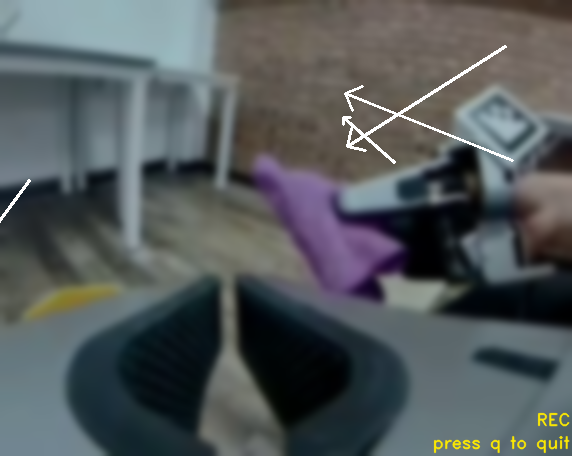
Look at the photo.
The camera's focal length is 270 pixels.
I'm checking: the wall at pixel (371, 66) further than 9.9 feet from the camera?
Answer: No.
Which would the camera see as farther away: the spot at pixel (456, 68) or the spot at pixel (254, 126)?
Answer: The spot at pixel (254, 126).
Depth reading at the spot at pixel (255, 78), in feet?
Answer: 5.2 feet.
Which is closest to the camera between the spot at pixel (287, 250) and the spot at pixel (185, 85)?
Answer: The spot at pixel (287, 250).
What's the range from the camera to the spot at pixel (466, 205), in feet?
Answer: 0.7 feet.
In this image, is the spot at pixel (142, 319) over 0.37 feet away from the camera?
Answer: No.
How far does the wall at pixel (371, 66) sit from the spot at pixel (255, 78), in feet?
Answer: 2.5 feet.
